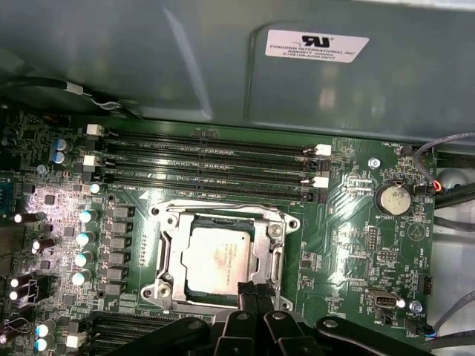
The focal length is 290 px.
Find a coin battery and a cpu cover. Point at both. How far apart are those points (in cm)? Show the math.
Coin battery: pixel (390, 199), depth ≈ 19.4 cm
Cpu cover: pixel (171, 256), depth ≈ 19.3 cm
Gap across the image ≈ 15.0 cm
Depth gap = 19.4 - 19.3 = 0.1 cm
Straight-line distance = √(gap across the image² + depth gap²) = √(15.0² + 0.1²) = 15.0 cm
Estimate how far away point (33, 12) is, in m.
0.10
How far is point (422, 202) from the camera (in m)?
0.20
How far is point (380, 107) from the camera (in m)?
0.14
